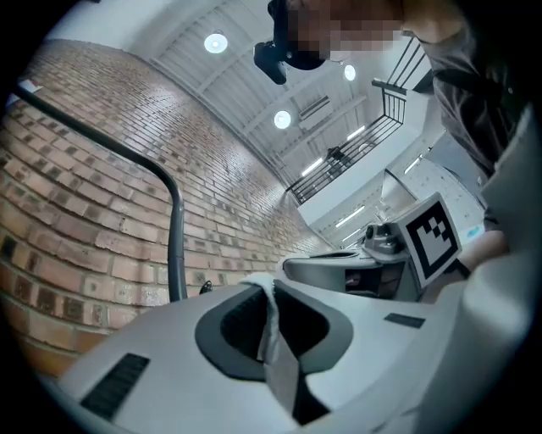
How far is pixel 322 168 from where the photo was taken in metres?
3.78

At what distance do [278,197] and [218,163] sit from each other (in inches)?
53.04

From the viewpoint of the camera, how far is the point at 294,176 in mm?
5945

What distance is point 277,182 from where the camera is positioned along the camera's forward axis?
3.43 meters

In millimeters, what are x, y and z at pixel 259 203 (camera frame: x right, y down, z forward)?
(-100, -101, 1271)

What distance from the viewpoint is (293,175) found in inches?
231.10

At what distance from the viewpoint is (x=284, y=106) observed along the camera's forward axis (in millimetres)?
3636

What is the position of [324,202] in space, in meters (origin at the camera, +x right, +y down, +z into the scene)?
(1.438, -0.305, 3.162)

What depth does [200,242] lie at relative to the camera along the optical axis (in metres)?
0.45

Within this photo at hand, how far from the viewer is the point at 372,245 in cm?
12.5

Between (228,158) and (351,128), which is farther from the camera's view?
(351,128)

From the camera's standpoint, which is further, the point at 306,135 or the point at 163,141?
the point at 306,135

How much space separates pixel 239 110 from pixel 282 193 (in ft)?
10.15

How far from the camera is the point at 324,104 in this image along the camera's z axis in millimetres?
3673

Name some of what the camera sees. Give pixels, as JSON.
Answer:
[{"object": "rail", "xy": [130, 153]}]

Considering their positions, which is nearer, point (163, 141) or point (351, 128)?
point (163, 141)

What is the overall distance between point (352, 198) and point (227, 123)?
4.22m

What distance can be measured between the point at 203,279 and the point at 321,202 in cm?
329.5
